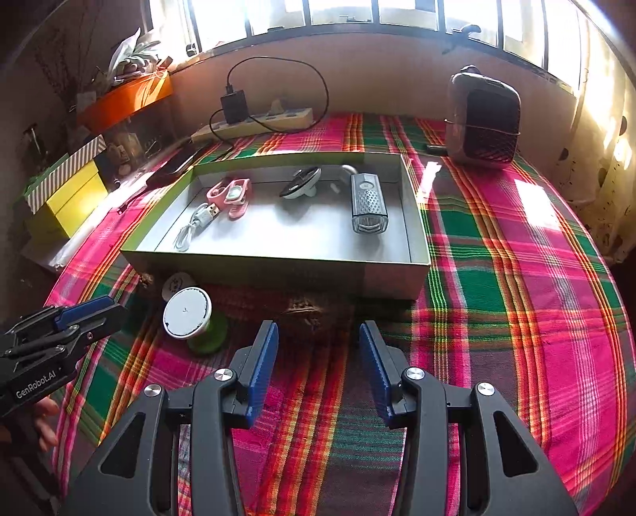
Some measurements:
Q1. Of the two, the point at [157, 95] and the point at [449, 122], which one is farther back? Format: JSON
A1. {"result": "point at [157, 95]"}

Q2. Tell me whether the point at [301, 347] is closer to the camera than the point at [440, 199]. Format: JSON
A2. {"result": true}

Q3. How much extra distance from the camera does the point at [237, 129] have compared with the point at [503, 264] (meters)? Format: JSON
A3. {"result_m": 0.244}

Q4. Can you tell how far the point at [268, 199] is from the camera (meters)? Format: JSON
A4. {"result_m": 0.239}

